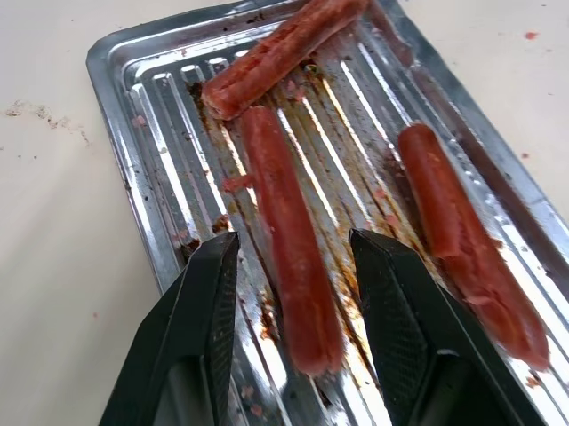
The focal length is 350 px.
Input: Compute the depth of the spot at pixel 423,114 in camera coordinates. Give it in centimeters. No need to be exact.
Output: The z-distance from the camera to the spot at pixel 423,114 is 15 centimeters.
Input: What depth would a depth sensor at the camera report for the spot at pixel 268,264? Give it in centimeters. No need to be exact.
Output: The spot at pixel 268,264 has a depth from the camera of 13 centimeters.
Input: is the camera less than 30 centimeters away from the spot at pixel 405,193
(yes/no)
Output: yes
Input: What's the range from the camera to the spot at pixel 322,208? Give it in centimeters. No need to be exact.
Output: In this image, the depth of the spot at pixel 322,208 is roughly 14 centimeters.
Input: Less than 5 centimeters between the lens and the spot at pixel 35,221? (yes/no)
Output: no
